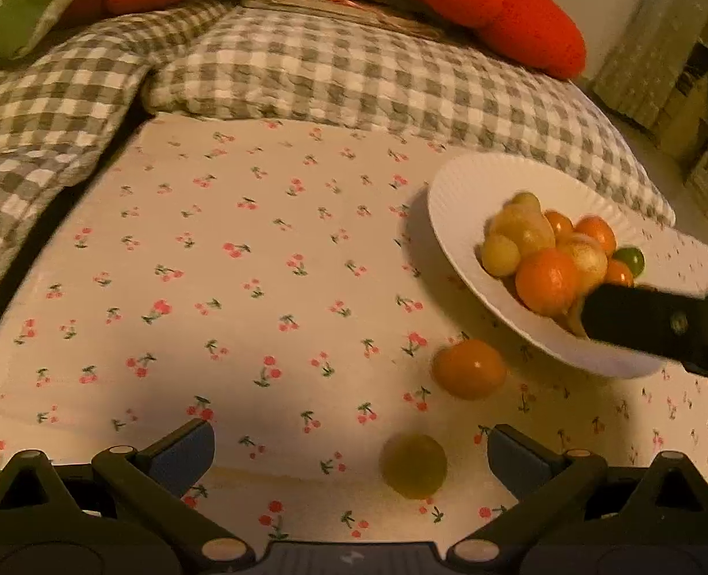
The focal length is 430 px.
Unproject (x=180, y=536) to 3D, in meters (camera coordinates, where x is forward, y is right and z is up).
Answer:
(0.058, -0.029, -0.041)

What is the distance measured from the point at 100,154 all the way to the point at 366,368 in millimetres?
284

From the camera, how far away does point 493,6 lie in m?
0.385

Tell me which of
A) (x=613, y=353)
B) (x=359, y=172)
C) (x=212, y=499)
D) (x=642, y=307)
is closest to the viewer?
(x=642, y=307)

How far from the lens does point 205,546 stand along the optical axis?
0.056 metres

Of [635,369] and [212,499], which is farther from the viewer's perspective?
[635,369]

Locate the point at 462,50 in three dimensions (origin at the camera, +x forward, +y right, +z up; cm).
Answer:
(44.2, 12.7, 28.4)

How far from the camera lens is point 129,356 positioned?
20.4 cm

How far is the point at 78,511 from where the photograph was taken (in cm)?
5.8

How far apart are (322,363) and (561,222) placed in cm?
20.5

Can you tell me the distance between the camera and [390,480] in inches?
7.29

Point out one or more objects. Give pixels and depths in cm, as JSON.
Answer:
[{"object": "cherry-print cloth", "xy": [226, 289], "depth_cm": 24.4}, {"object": "yellow-green fruit", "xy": [414, 474], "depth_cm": 17.6}, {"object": "orange fruit", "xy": [469, 368], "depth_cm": 21.4}]

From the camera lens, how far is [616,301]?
108 mm

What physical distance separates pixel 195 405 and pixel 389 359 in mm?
107

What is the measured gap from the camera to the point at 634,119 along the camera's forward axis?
6.016ft

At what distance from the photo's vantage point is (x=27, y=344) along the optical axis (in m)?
0.192

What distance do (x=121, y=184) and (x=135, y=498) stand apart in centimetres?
28.3

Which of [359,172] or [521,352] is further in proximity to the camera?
[359,172]
